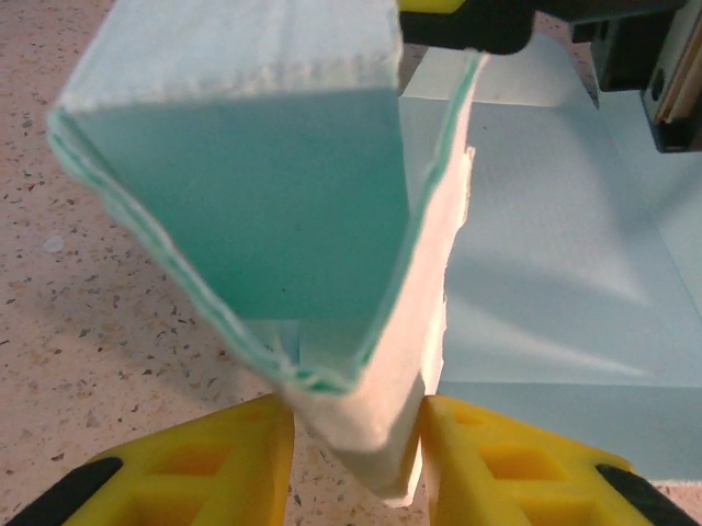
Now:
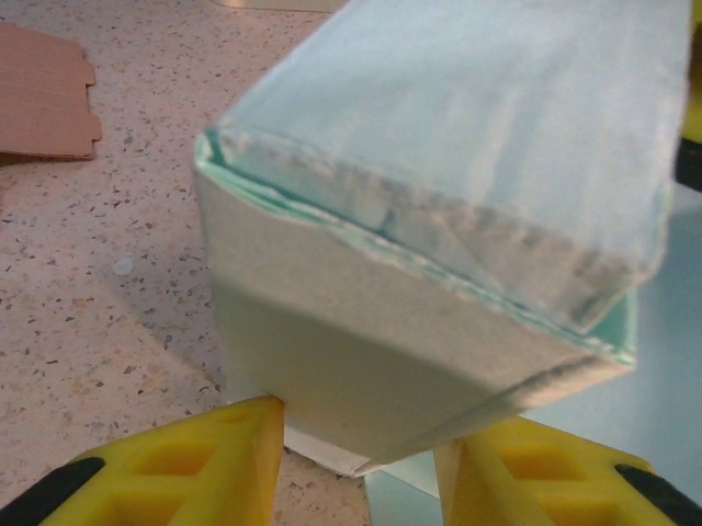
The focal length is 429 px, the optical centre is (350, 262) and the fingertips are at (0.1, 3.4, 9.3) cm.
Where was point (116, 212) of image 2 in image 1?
[33, 194]
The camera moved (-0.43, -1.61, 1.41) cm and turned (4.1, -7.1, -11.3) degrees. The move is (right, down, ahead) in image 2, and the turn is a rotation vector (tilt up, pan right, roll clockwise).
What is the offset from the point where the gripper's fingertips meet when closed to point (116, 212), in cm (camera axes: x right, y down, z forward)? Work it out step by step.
Match in image 1: (33, 194)
Lens distortion: small
With the camera's turn undone = (33, 194) rotated by (-4.1, 7.1, 11.3) degrees = (126, 179)
Disparity in y = 179 - 212 = -33 px
Pixels from centre = 179 - 262 = -83 px
Depth = (focal length * move down - pixels from centre * move ahead) / disparity = (429 * (-1.61) - (-83) * 1.41) / (-33) = (-690.69 - (-117.03)) / (-33) = -573.66 / (-33) = 17.4 cm
Right of the camera = (x - centre x) * depth / focal length = (116 - 350) * 17.4 / 429 = -9.5 cm
Down from the camera = (y - centre y) * depth / focal length = (212 - 262) * 17.4 / 429 = -2.0 cm
From the fingertips = (right, down, depth) - fingertips = (-9.5, -2.0, 17.4) - (0.1, 3.4, 9.3) = (-9.6, -5.4, 8.1) cm
If I closed now, would that point be between the fingertips? no
